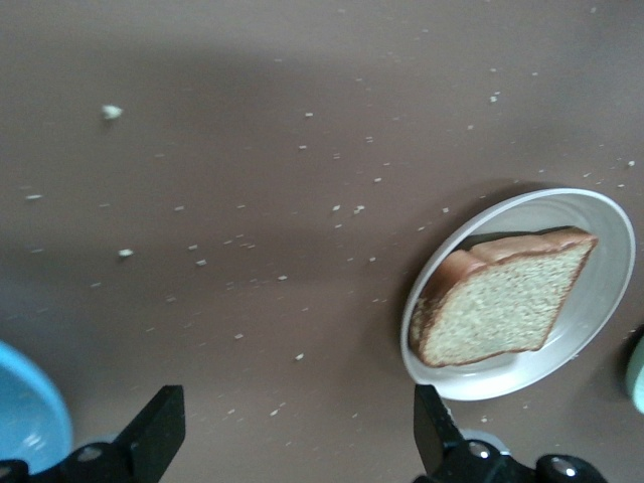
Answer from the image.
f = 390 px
if the hand moves 0.3 metres straight ahead, does it still fall short of the beige plate at <604, 303>
Answer yes or no. Answer: no
Looking at the image, does the beige plate at <604, 303> sit to the right of the end effector? Answer yes or no. Answer: yes
